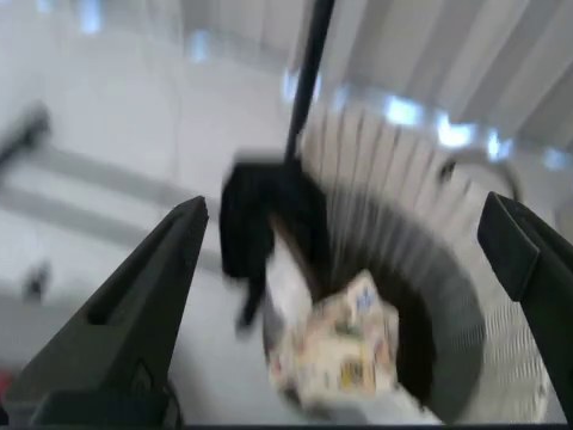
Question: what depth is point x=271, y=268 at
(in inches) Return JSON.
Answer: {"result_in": 20.6}

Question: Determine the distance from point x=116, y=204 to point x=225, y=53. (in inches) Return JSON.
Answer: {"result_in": 27.3}

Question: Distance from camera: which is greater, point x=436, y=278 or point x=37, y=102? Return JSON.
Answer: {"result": "point x=37, y=102"}

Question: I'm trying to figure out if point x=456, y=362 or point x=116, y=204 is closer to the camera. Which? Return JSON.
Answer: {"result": "point x=456, y=362"}

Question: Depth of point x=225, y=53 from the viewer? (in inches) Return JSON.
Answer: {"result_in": 54.2}

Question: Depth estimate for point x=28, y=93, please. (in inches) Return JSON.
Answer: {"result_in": 45.8}

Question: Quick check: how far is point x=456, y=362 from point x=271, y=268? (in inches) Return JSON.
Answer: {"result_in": 14.5}

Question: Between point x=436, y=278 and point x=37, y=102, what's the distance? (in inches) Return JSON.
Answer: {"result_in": 46.4}

